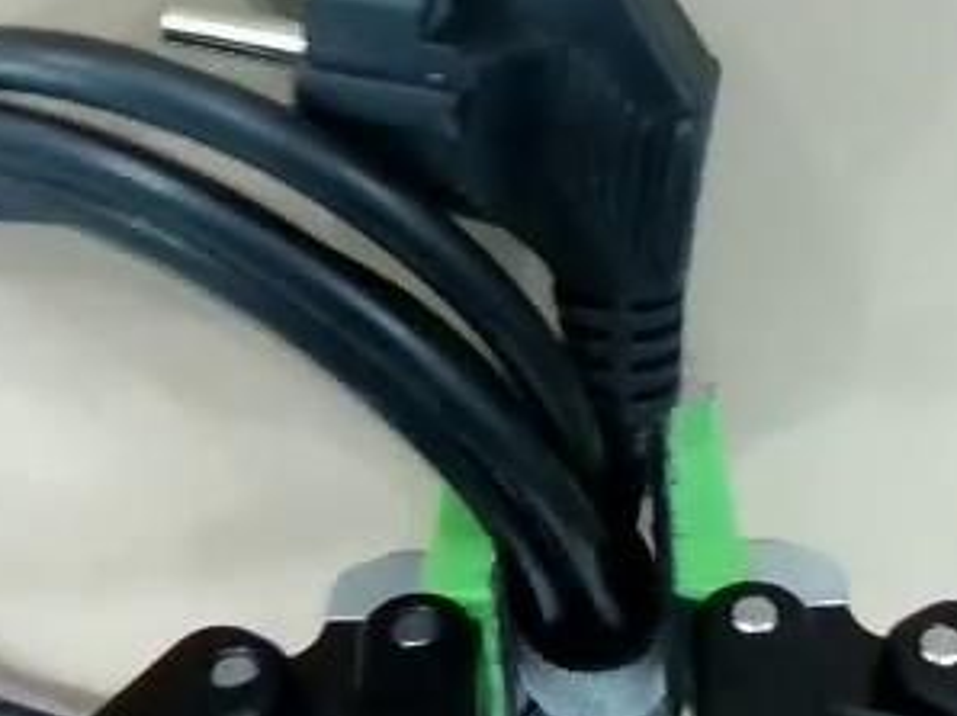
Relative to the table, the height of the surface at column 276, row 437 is 0.0cm.
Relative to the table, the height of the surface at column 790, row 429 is 0.0cm.
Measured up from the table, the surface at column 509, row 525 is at 3.5cm.
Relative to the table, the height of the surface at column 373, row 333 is 3.3cm.
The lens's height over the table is 13.5cm.
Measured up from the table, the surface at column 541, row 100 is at 3.0cm.
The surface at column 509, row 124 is 3.1cm above the table.
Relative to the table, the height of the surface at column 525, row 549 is 3.5cm.
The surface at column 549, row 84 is 3.1cm above the table.
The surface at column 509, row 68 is 3.2cm above the table.
